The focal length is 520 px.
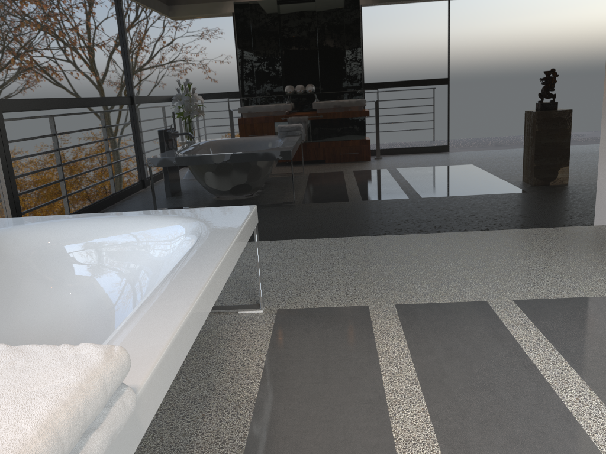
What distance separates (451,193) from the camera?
3547 millimetres

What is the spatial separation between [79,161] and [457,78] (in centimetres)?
259

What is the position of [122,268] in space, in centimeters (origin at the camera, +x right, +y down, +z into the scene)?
(-79, 20, 229)

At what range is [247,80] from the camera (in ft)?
11.3

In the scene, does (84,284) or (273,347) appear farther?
(84,284)

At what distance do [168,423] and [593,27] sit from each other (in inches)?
130

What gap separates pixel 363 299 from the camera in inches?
101

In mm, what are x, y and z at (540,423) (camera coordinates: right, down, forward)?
(701, 597, 1551)

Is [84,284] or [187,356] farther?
[84,284]

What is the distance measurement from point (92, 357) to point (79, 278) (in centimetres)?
166

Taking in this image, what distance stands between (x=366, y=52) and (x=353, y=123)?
0.46 metres

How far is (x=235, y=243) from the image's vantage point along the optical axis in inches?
73.0

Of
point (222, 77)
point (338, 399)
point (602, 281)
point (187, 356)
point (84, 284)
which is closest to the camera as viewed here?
point (338, 399)

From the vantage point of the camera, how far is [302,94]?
3437 millimetres

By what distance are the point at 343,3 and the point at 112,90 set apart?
1.61 meters

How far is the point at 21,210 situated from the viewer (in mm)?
3719

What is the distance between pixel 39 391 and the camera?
0.69m

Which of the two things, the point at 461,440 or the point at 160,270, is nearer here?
the point at 461,440

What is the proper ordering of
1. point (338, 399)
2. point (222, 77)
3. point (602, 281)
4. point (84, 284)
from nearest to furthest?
point (338, 399) < point (84, 284) < point (602, 281) < point (222, 77)

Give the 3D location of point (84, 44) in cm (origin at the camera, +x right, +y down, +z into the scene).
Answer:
(-143, -116, 343)

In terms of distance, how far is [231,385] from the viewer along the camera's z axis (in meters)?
1.87

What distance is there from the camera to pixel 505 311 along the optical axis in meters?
2.32

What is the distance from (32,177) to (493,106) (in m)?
3.16
